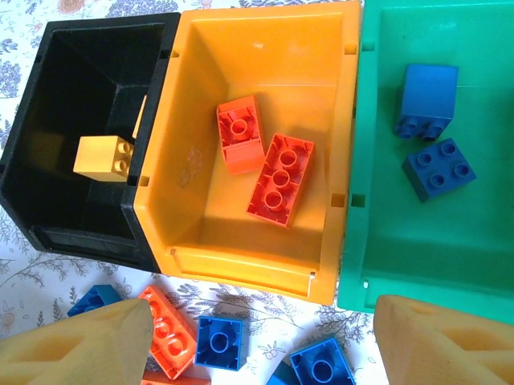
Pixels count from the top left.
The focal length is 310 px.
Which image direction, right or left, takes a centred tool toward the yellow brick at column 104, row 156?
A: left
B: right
A

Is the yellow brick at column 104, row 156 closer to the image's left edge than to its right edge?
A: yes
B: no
A

